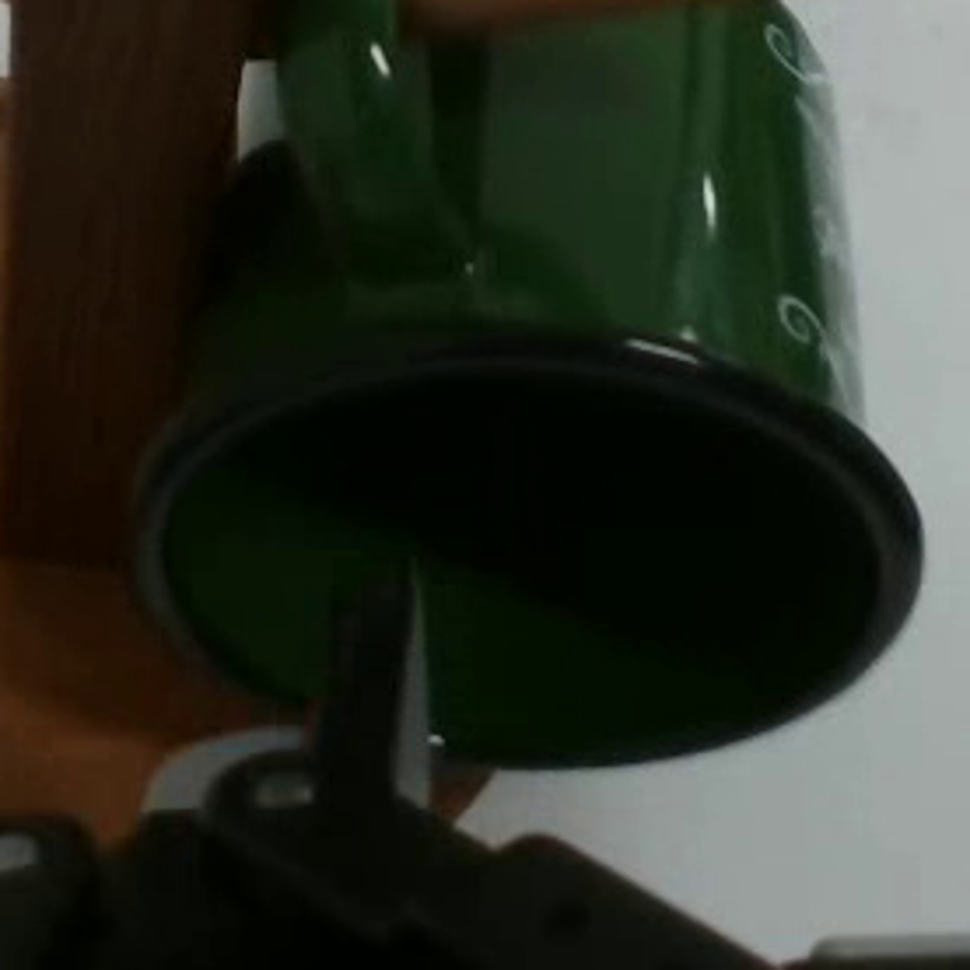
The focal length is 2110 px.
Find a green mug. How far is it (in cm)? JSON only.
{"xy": [523, 327], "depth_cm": 20.6}
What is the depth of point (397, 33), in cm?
20.8
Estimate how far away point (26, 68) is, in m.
0.212
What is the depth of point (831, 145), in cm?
26.0
